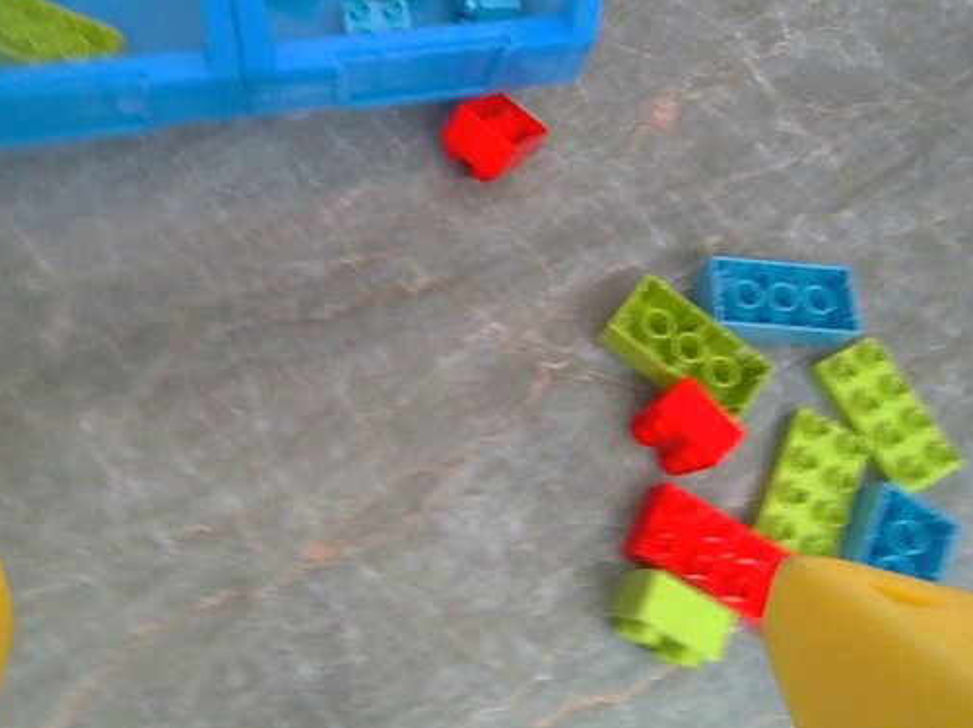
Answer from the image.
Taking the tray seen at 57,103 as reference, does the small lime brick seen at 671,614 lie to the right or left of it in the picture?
Right.

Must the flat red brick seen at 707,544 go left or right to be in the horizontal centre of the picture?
Left.

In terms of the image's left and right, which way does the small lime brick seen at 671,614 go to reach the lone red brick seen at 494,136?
Left.

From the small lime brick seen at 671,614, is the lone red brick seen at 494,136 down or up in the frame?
Up.

